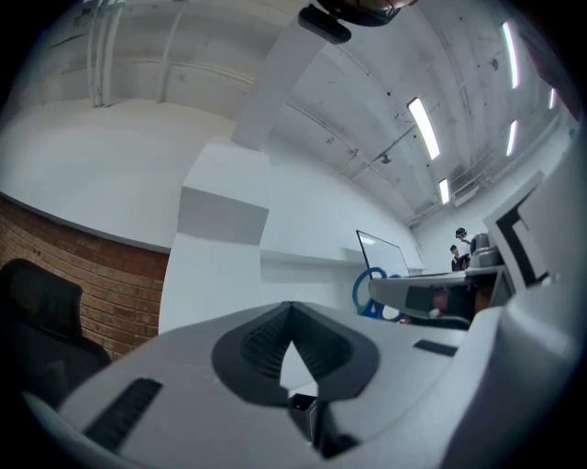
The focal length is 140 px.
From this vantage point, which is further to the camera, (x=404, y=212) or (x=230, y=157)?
(x=404, y=212)

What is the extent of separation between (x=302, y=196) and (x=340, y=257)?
62.4cm

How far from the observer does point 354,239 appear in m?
1.362

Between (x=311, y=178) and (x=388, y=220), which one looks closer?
(x=311, y=178)

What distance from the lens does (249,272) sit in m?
0.612

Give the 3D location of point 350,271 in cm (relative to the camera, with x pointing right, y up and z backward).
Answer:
(57.9, -38.4, -130.7)

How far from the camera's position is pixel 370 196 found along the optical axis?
2.645m

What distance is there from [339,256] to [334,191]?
0.939 m

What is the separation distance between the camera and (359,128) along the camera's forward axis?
1725mm

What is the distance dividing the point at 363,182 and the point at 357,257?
1.912 meters

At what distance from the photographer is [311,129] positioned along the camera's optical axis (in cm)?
158.4

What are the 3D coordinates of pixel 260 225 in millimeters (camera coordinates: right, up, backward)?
(-163, 38, -669)

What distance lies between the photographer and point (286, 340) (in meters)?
0.098

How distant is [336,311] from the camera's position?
8.8 centimetres

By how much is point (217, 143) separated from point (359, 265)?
151.9cm

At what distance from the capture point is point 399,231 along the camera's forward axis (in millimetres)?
2939

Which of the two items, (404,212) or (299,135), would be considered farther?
(404,212)

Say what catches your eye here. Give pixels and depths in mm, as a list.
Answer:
- blue scissors handle [364,286]: 1304 mm
